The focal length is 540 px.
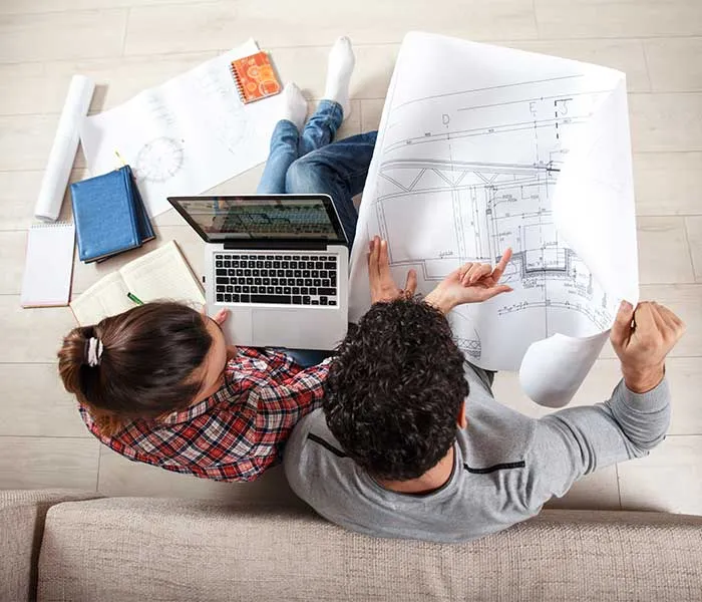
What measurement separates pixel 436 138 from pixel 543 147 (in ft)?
0.57

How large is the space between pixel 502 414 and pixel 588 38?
101 cm

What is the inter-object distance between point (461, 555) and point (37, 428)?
1001 millimetres

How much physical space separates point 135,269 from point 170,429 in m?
0.60

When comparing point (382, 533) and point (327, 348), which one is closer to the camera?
point (382, 533)

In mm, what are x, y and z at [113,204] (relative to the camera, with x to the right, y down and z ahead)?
(-565, -231, 1283)

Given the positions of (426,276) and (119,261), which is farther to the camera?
(119,261)

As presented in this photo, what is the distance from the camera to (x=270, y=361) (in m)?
1.04

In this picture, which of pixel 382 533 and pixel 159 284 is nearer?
pixel 382 533

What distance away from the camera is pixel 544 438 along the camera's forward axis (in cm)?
75

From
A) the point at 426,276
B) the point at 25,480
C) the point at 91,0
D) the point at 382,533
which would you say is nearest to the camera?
the point at 382,533

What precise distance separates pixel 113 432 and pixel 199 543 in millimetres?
226

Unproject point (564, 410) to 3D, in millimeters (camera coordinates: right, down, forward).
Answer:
(328, 169, 830)

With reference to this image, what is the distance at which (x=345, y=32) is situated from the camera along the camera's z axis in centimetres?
137

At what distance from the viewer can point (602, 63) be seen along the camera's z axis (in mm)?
1284

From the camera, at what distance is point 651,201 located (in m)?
1.21

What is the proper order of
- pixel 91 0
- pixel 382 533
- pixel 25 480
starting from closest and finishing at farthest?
pixel 382 533 < pixel 25 480 < pixel 91 0

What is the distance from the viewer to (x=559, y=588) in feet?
2.53

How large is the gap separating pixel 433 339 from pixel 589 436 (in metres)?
0.34

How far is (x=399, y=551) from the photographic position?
0.79 meters

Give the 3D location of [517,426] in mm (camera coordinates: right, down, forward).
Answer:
(238, 179, 766)

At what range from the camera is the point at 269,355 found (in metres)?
1.06

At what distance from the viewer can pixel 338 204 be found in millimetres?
1122
